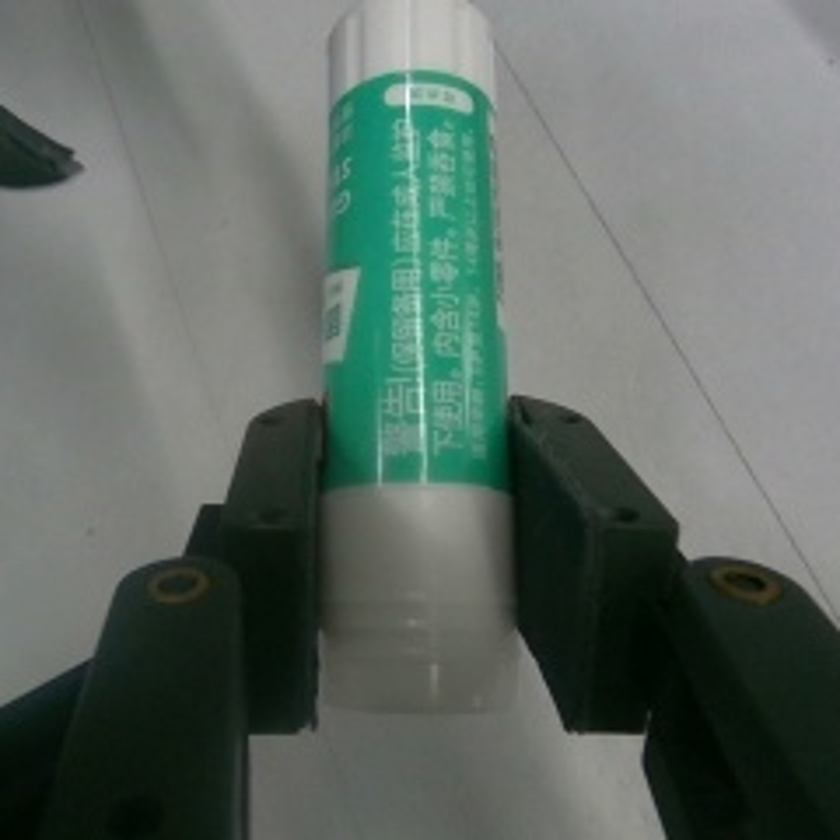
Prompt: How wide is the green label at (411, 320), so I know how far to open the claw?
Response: 0.019 m

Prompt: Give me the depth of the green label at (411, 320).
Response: 0.079 m

